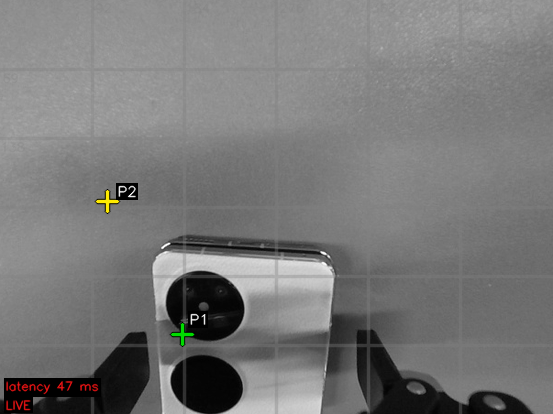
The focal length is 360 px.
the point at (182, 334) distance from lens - 14.6 centimetres
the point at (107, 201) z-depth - 14.8 centimetres
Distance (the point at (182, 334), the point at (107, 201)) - 6.4 centimetres
